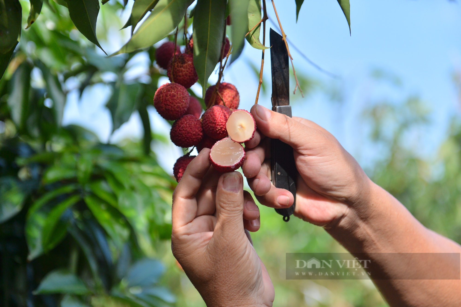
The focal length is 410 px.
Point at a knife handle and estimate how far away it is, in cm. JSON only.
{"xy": [283, 166], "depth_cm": 42.2}
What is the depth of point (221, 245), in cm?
36.4
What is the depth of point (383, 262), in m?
0.50
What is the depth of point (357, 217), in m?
0.48
